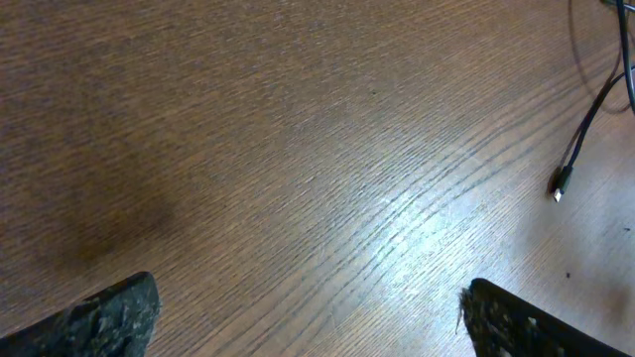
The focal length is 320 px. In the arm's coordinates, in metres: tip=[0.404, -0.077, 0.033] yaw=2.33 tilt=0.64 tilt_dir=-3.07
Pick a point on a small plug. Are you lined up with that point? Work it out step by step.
Small plug: at (566, 174)
Where the gripper would land if lowered straight down: (269, 260)
Offset right in the image ≈ 0.225 m
Offset up in the image ≈ 0.043 m
Image right, in the arm's axes = (cos(yaw), sin(yaw)) = (cos(2.33), sin(2.33)) = (-0.688, 0.725)
Image up, in the arm's axes = (-sin(yaw), cos(yaw)) = (-0.725, -0.688)
Move = offset right · image right + offset up · image up = 0.225 · (-0.688, 0.725) + 0.043 · (-0.725, -0.688) = (-0.186, 0.134) m
Goal = tip + move = (0.404, -0.077) + (-0.186, 0.134) = (0.218, 0.057) m
Length of the move = √((-0.186)² + 0.134²) = 0.229 m
Lined up (within 0.02 m)? 0.229 ≥ 0.02, so no
